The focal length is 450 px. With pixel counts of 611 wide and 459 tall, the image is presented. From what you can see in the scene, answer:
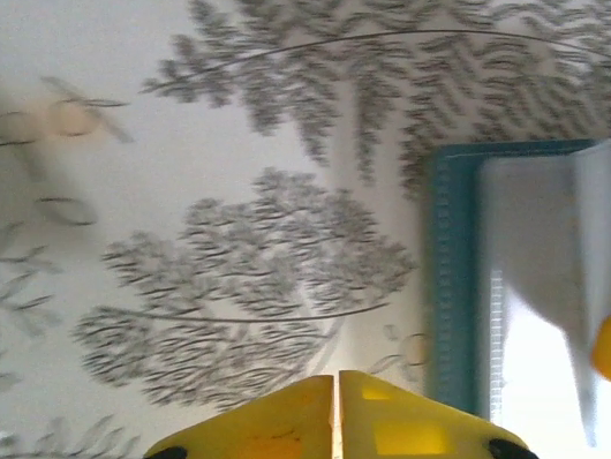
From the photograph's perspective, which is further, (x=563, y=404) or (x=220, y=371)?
(x=563, y=404)

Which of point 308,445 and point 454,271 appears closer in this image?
point 308,445

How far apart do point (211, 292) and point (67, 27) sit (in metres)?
0.06

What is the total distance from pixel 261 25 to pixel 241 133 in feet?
0.08

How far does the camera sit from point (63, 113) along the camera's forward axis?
86mm

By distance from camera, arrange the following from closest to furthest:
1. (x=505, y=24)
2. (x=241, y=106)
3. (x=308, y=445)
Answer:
(x=308, y=445) → (x=241, y=106) → (x=505, y=24)

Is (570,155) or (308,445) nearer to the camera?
(308,445)

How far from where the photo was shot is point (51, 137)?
0.281 feet

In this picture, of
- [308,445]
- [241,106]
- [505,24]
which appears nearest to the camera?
[308,445]

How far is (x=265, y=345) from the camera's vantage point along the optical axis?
10.3 centimetres

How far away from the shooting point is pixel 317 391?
8.1cm

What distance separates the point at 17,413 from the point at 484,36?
5.41 inches

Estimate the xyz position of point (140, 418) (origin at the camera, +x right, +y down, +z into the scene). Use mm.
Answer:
(-35, 39, 95)

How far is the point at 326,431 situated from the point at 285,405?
0.01 m

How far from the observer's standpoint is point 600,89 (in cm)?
13.4

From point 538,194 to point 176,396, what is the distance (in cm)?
10.8

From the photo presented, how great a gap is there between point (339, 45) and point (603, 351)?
0.11 meters

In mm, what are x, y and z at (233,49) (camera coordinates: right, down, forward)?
(-15, -38, 95)

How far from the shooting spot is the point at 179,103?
93 mm

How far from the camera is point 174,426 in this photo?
0.321 feet

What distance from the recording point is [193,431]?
7.0 centimetres

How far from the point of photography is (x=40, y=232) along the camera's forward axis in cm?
8.6

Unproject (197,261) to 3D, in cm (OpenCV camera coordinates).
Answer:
(-2.3, 0.7, 9.7)
